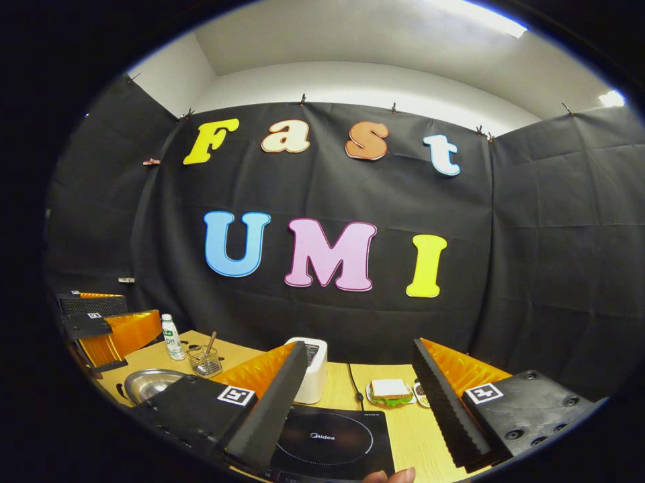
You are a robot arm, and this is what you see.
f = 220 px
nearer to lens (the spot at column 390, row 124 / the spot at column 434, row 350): spot at column 434, row 350
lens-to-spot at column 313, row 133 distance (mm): 1038
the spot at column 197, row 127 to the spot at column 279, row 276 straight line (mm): 1200
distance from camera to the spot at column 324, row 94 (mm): 1174
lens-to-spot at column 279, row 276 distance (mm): 922
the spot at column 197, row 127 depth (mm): 1038
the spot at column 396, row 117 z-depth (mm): 1095
